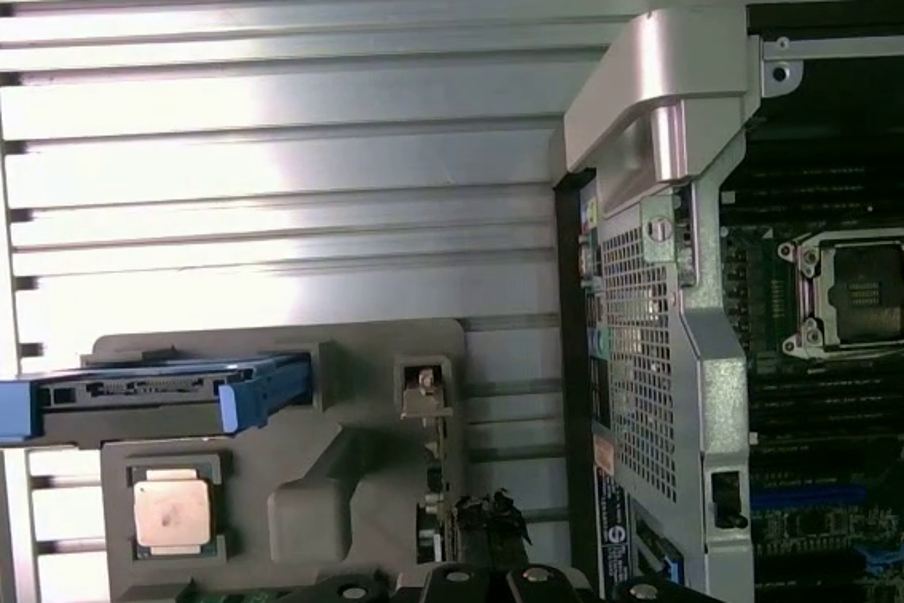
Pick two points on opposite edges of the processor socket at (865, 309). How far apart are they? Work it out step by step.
Actual size ~ 7.5 cm
Edge pixels: (861, 229), (868, 358)
Size in pixels = sqrt((868 - 861)**2 + (358 - 229)**2) = 129 px
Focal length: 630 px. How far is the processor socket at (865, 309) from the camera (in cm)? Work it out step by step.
Depth = focal length * actual size / size in pixels = 630 * 7.5 / 129 = 36.6 cm
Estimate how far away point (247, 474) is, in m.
0.370
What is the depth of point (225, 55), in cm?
36.9
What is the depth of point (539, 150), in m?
0.375
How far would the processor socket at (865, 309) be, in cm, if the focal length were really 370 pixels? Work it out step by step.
Depth = focal length * actual size / size in pixels = 370 * 7.5 / 129 = 21.5 cm
